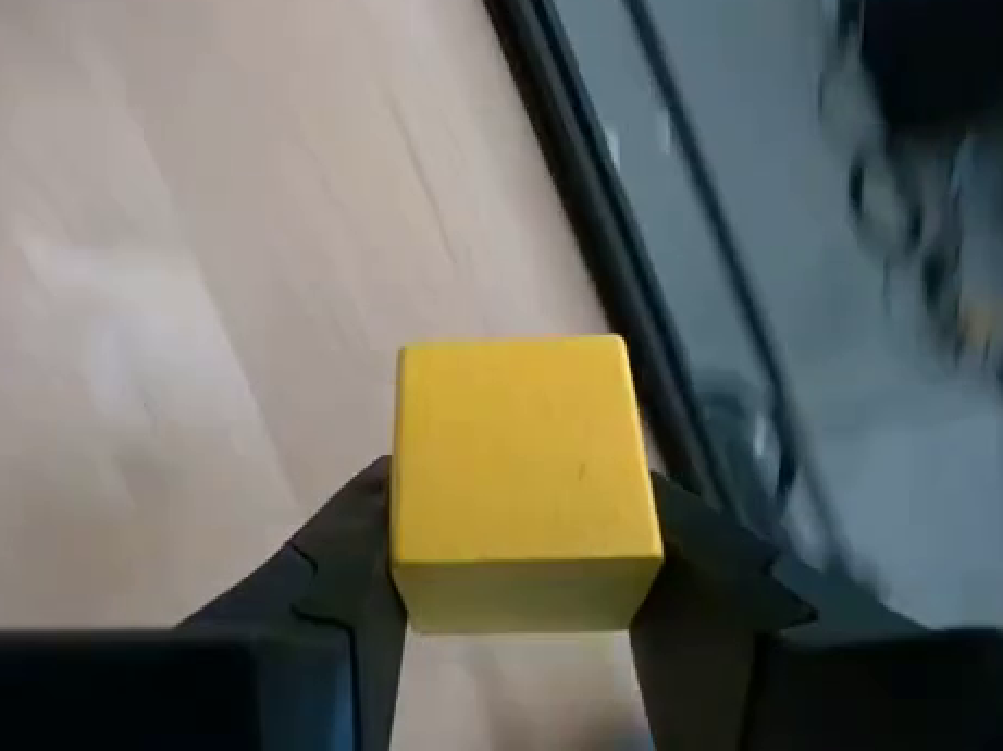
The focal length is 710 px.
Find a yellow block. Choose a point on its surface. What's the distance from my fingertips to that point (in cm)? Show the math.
Where the fingertips would meet: pixel (513, 481), depth ≈ 10.9 cm
Yellow block: pixel (523, 482), depth ≈ 7.9 cm
Forward = object depth - fingertip depth = 7.9 - 10.9 = -3.0 cm
Right of the fingertips ≈ -0.2 cm
Down from the fingertips ≈ -0.5 cm
Distance = √(forward² + right² + down²) = √((-3.0)² + (-0.2)² + (-0.5)²) = 3.0 cm
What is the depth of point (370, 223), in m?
0.27
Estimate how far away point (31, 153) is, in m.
0.22
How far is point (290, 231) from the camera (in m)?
0.25
